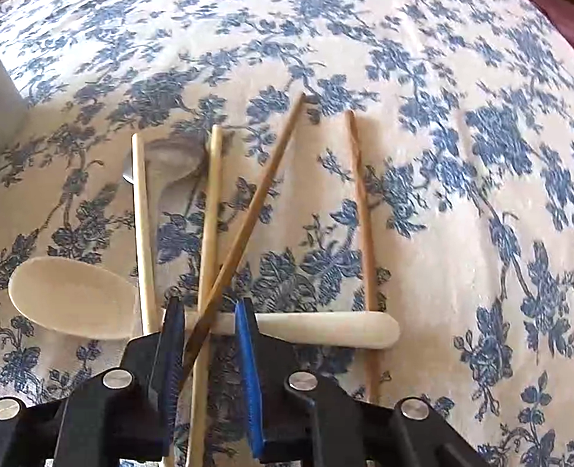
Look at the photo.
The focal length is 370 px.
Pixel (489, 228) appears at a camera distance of sixteen centimetres.
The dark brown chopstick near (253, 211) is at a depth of seventeen centimetres.
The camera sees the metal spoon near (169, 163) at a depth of nineteen centimetres.
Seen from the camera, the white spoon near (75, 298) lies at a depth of thirteen centimetres.
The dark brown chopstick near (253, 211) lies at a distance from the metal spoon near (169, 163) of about six centimetres.
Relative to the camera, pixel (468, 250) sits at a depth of sixteen centimetres.
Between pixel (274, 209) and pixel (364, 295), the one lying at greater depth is pixel (274, 209).
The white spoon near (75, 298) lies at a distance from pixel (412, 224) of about fifteen centimetres.
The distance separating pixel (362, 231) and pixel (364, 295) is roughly three centimetres.
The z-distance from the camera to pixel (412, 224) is seventeen centimetres.
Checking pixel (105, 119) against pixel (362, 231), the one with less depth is pixel (362, 231).
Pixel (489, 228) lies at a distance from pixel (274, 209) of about eleven centimetres.
